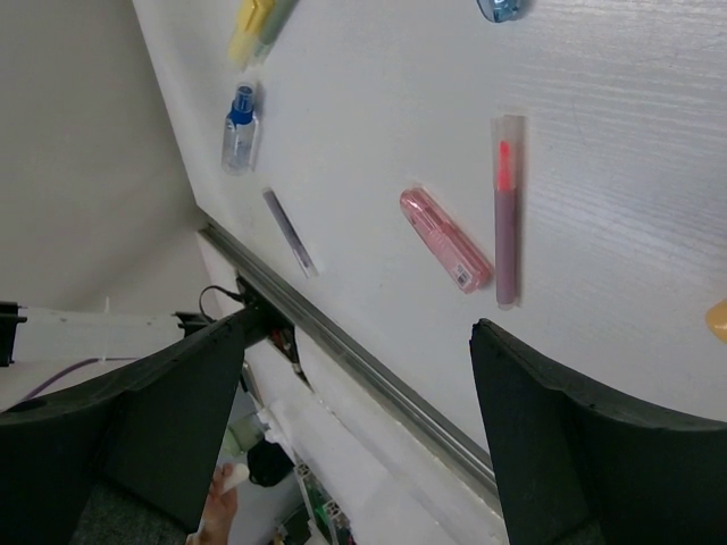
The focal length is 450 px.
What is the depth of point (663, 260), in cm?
19.9
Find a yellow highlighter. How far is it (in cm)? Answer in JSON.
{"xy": [239, 50], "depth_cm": 42.0}
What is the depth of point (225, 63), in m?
0.48
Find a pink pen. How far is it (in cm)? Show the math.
Pixel: (466, 263)
Edge pixels: (406, 189), (482, 285)
Apparent size = √((482 − 406)² + (285 − 189)²) = 122 px
Real size ≈ 8.4 cm
Distance = focal length × real size / apparent size = 450 × 8.4 / 122 = 31.0 cm
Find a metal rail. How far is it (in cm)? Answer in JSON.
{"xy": [443, 437], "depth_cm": 44.0}
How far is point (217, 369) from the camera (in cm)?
12.5
